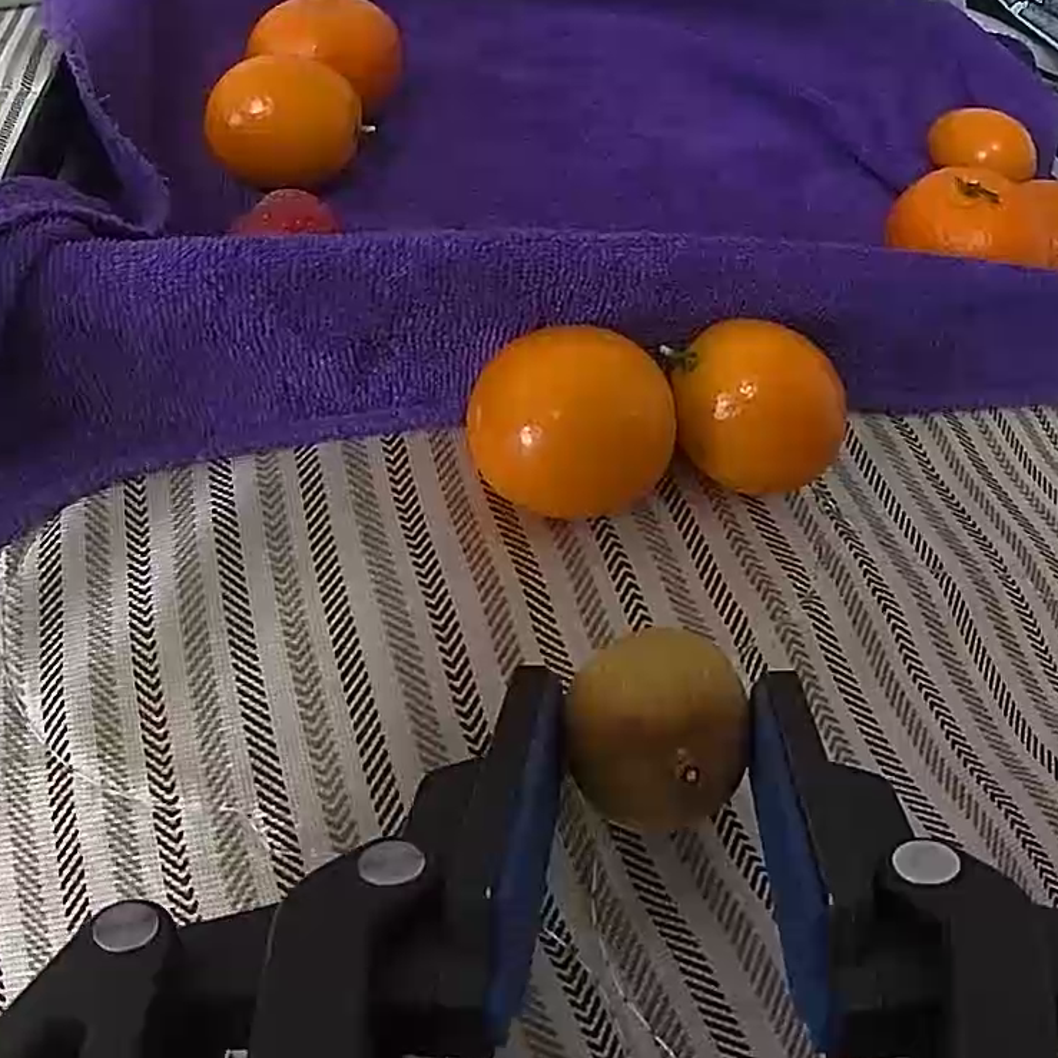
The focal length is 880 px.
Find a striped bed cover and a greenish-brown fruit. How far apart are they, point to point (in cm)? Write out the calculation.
Striped bed cover: at (92, 697), depth ≈ 10.8 cm
Greenish-brown fruit: at (657, 748), depth ≈ 10.9 cm
Offset across the image ≈ 8.3 cm
Depth offset = 10.9 - 10.8 = 0.1 cm
Total distance = sqrt(offset across the image^2 + depth offset^2) = sqrt(8.3^2 + 0.1^2) = 8.3 cm
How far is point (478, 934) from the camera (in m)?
0.071
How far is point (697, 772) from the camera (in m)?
0.110
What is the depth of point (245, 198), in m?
0.175
